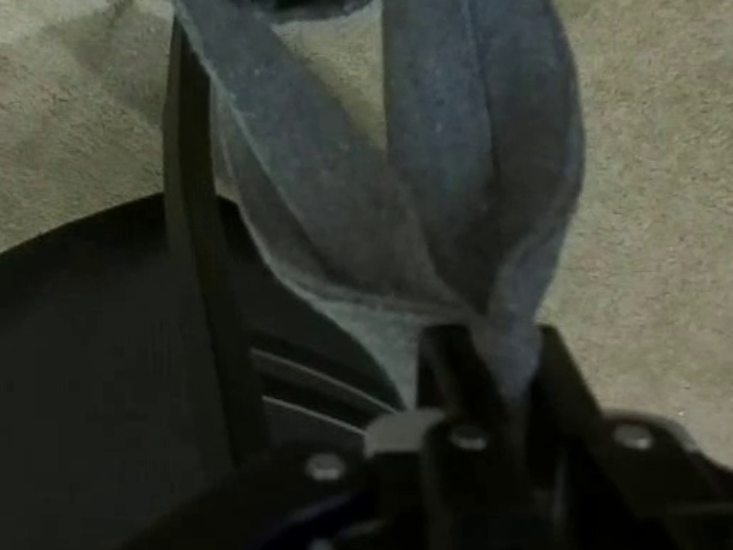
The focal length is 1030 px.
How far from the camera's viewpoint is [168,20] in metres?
1.08

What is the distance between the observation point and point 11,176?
118.0 cm

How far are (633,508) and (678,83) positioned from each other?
119.3 centimetres

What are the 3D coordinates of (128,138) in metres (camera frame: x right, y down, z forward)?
(-0.271, -0.155, 1.169)

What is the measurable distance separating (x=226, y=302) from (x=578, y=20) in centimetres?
74.8

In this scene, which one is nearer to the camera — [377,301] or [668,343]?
[377,301]

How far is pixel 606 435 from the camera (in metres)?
0.13

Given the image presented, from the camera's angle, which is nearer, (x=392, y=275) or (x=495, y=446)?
(x=495, y=446)

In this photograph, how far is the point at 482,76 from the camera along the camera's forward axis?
0.18 metres

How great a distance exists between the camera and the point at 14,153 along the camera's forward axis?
116.1cm

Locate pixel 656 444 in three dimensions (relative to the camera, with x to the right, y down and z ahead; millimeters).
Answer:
(35, 21, 128)

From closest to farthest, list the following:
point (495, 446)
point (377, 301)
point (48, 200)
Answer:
point (495, 446) < point (377, 301) < point (48, 200)

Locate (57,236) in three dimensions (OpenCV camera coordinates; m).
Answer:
(-0.222, -0.028, 0.731)

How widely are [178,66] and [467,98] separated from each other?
1.996ft

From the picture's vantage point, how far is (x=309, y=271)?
0.572ft

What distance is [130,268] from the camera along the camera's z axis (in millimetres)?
703

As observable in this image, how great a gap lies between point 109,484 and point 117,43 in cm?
49.6

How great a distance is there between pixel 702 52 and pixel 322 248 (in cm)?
113.1

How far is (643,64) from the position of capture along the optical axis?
1.21 metres

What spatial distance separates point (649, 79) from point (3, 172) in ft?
2.47

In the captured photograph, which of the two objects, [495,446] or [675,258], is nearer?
[495,446]

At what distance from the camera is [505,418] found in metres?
0.14

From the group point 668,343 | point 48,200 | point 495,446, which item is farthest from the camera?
point 668,343
